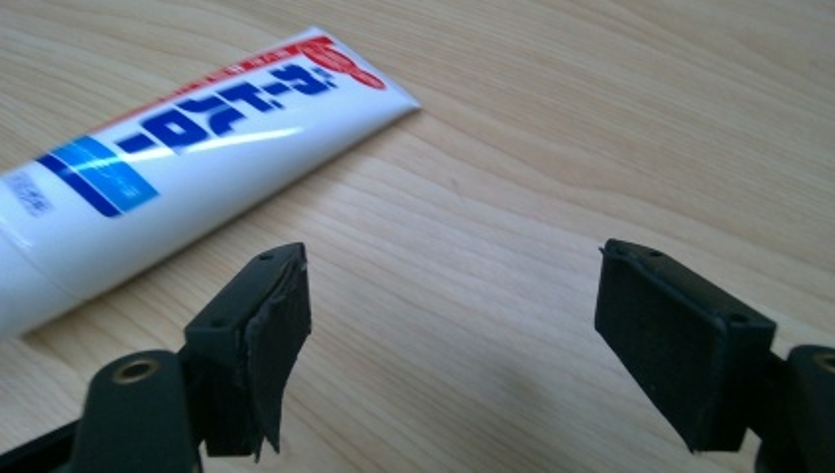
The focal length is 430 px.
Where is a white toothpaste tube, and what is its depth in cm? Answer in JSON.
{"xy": [128, 192], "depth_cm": 12.1}
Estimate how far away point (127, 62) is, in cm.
18.6
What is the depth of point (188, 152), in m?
0.129
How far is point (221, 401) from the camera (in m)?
0.064
